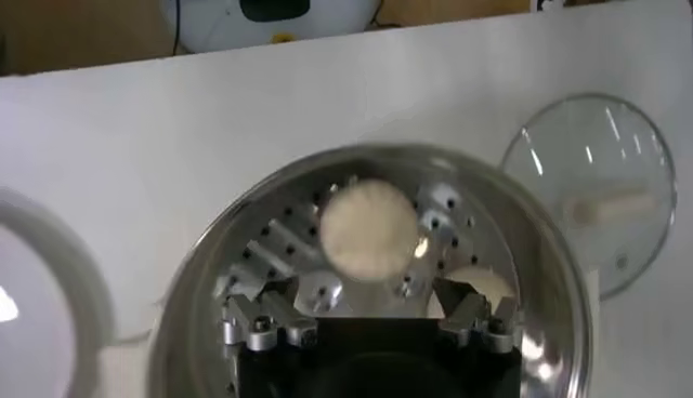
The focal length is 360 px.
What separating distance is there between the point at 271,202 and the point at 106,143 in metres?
0.24

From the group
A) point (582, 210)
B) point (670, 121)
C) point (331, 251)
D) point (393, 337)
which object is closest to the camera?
point (393, 337)

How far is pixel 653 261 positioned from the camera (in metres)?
0.52

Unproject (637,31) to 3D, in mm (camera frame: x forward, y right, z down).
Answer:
(497, 405, -238)

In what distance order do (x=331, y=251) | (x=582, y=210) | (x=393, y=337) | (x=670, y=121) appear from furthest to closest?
(x=670, y=121) → (x=582, y=210) → (x=331, y=251) → (x=393, y=337)

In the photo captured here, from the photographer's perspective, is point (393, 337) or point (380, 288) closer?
point (393, 337)

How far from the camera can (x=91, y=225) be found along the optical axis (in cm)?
38.6

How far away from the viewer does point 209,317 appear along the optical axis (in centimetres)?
26.2

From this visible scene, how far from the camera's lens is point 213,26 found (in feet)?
2.77

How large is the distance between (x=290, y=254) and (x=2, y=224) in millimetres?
321

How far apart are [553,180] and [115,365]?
51.7 centimetres

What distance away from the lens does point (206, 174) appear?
40.4 cm

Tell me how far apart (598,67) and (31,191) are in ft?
2.34

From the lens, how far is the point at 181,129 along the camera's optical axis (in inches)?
15.61

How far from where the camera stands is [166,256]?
0.40 metres

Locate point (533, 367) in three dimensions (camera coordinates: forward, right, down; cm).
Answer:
(28.9, 15.0, 13.7)

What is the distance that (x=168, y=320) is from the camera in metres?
0.21

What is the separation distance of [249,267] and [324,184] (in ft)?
0.29

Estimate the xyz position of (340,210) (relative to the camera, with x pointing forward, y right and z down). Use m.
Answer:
(0.266, -0.007, 0.007)

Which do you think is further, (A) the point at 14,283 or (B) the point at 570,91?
(B) the point at 570,91

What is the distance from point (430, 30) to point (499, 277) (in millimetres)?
314

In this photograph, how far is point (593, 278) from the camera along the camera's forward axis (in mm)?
272

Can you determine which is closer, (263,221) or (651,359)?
(263,221)
